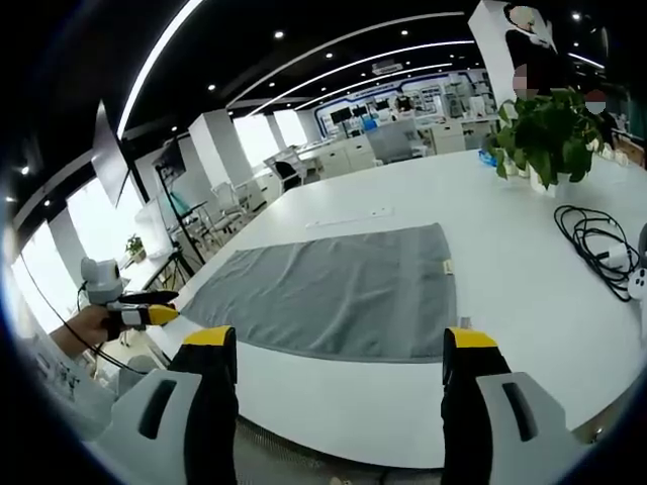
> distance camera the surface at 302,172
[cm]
283.3 cm
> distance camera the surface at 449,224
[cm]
45.0 cm
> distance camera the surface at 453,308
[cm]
27.0 cm
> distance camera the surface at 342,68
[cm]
409.3 cm
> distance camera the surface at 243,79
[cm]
313.0 cm
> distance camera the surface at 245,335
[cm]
36.4 cm
